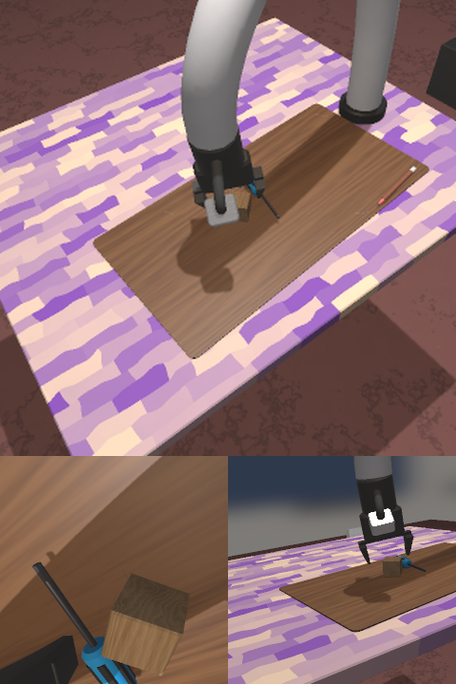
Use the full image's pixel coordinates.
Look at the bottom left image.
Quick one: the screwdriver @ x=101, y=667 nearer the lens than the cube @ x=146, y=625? nope
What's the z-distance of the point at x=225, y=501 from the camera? It's about 10.2 centimetres away.
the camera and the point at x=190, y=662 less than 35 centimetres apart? yep
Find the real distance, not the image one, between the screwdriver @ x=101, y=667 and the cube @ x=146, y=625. Straight line: 6.6 centimetres.
